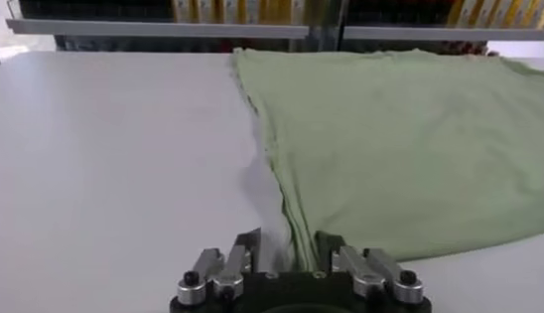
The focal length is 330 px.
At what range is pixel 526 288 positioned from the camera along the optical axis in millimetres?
218

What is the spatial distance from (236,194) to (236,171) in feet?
0.108

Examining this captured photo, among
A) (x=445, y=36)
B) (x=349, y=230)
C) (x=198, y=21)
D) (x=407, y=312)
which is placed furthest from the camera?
(x=445, y=36)

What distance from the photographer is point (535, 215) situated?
0.893 feet

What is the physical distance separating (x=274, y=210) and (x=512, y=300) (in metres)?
0.173

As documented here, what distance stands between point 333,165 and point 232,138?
0.114 m

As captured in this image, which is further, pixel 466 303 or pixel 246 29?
pixel 246 29

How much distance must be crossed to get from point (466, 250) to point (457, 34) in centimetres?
119.4

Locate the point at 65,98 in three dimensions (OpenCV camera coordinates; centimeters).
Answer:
(-26.0, -7.2, 40.8)

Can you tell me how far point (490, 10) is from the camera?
118.5cm

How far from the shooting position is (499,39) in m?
1.227

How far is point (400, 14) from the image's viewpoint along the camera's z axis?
45.05 inches

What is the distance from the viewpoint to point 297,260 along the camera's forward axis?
251 millimetres

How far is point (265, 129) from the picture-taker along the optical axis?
365mm

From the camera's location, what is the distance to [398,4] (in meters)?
1.121

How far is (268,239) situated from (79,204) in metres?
0.157

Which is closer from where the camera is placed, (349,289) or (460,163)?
(349,289)

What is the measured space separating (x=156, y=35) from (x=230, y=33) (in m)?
0.229

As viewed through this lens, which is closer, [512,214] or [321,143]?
[512,214]

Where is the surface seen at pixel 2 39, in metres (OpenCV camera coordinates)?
(-1.149, -0.498, 1.384)

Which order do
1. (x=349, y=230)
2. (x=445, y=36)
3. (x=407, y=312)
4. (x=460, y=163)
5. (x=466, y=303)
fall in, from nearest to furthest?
1. (x=407, y=312)
2. (x=466, y=303)
3. (x=349, y=230)
4. (x=460, y=163)
5. (x=445, y=36)

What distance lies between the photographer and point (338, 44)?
103.3 centimetres

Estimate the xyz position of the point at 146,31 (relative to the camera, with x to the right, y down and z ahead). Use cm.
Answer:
(-38.3, -38.1, 100.0)
